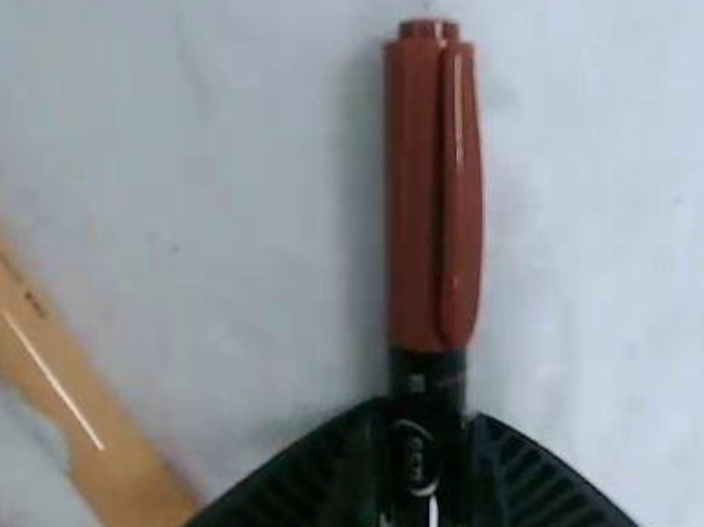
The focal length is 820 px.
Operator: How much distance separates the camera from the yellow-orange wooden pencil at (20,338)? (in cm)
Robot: About 12.6 cm.
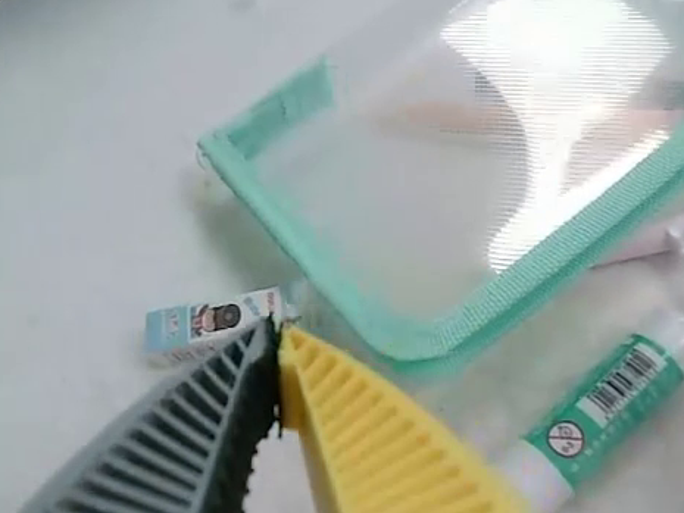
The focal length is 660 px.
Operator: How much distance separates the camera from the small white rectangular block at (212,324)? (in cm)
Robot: About 23.0 cm.
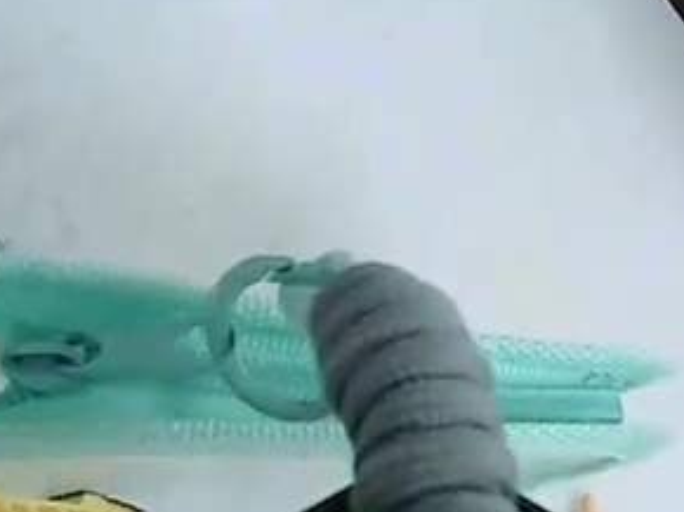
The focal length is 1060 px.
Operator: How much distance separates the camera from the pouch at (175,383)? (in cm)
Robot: About 15.9 cm.
